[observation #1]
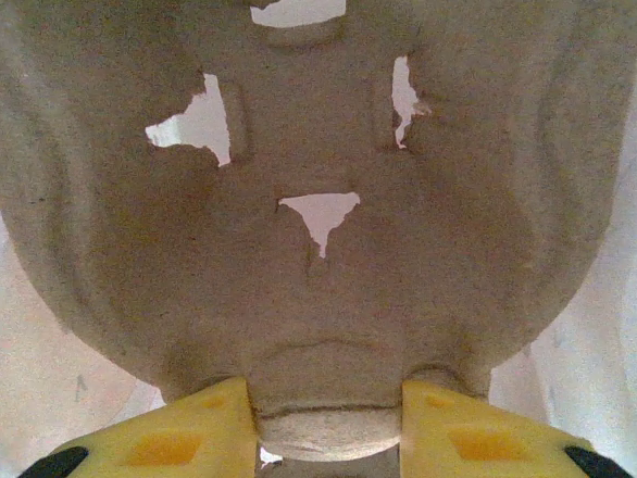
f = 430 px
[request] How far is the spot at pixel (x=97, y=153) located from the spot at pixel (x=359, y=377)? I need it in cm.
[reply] 7.0
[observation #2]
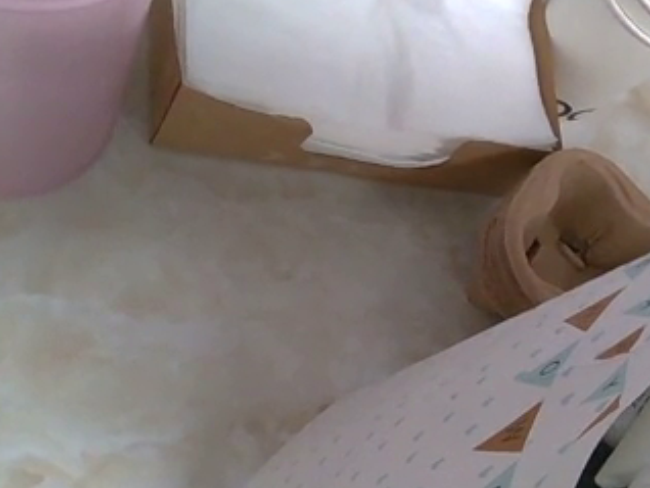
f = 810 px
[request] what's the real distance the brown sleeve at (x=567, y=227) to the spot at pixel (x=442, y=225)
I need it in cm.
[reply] 6.9
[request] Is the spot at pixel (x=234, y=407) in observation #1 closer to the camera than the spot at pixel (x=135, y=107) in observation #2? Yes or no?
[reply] yes
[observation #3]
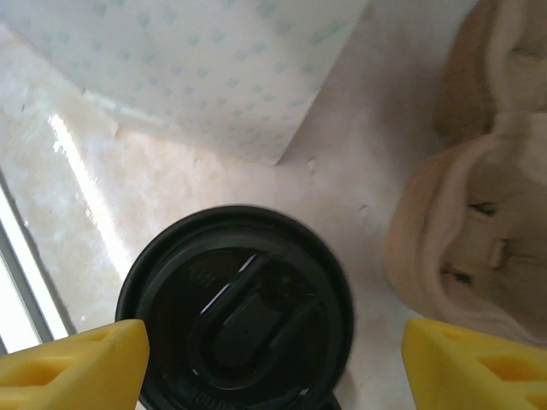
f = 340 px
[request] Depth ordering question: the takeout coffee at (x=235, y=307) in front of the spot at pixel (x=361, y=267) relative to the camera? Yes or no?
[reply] yes
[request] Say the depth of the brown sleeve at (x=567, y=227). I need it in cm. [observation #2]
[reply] 43.6
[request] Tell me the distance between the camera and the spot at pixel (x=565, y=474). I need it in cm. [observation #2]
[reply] 12.0
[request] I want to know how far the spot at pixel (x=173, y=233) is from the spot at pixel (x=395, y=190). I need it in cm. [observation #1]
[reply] 5.6
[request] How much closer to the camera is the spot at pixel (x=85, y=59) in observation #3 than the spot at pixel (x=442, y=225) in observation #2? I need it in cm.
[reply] 32.6
